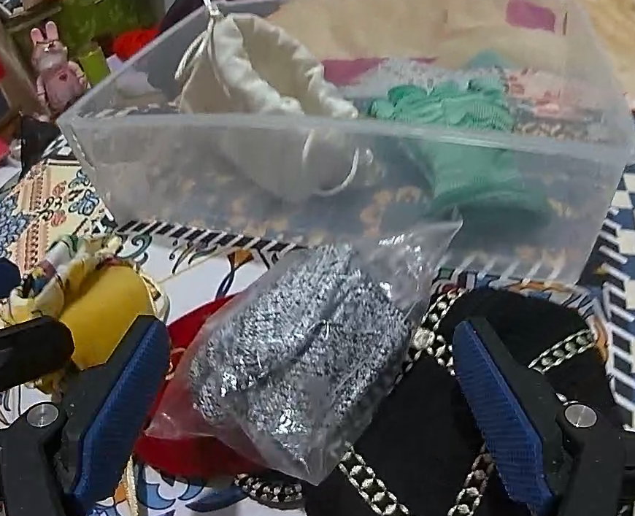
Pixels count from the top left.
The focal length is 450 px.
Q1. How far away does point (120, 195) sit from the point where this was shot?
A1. 23.6 cm.

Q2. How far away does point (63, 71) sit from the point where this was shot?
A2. 93.3 cm.

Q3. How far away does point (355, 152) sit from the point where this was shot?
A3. 15.4 cm.

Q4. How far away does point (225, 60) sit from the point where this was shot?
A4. 18.9 cm.

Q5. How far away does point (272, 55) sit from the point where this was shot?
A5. 20.7 cm.

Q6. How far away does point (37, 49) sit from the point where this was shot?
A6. 88.0 cm.

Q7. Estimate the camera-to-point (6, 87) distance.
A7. 139.4 cm.

